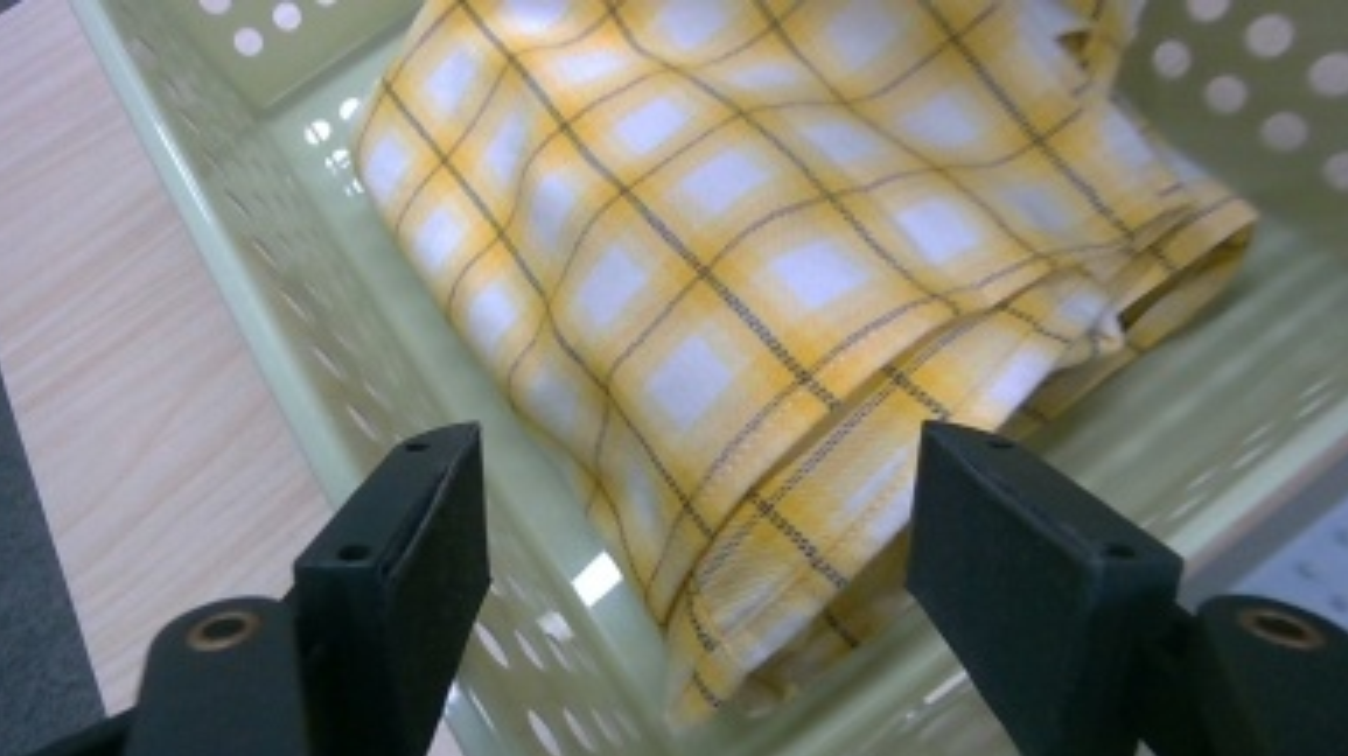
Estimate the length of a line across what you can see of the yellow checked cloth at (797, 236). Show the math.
Actual span ≈ 16.3 cm
Endpoints: (515, 402), (1120, 49)
Apparent span = √((1120 − 515)² + (402 − 49)²) = 700 px
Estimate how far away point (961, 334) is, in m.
0.130
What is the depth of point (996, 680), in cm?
8.0
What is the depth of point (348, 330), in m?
0.168
